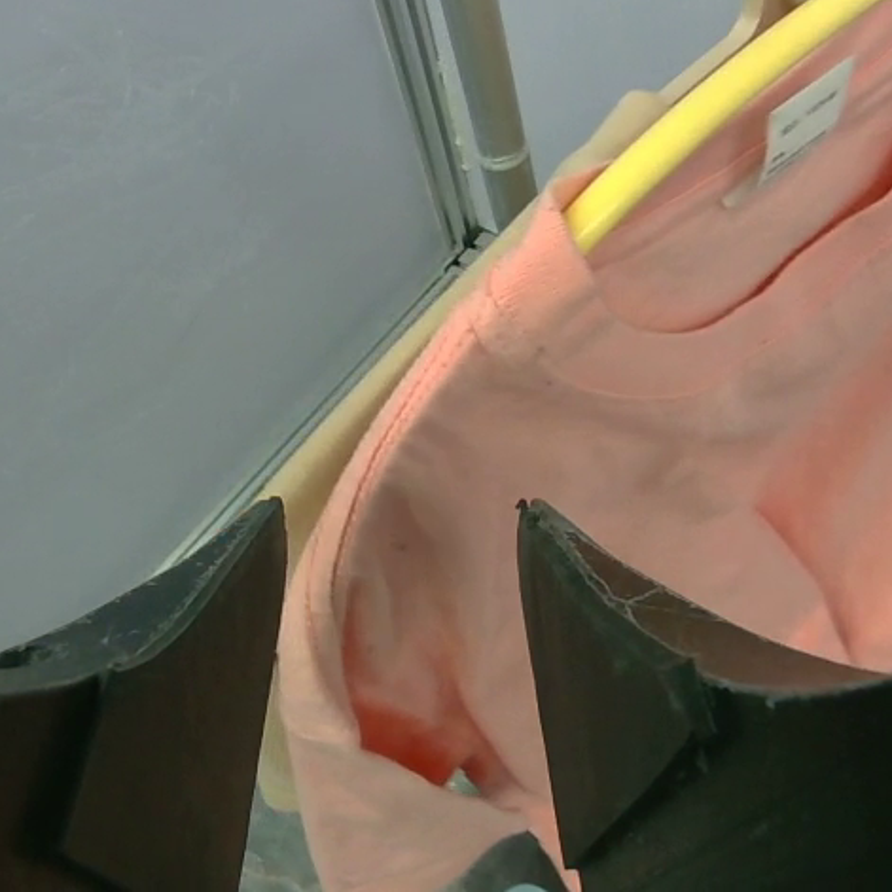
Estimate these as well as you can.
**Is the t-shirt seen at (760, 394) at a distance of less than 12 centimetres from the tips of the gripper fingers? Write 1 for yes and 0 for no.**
0

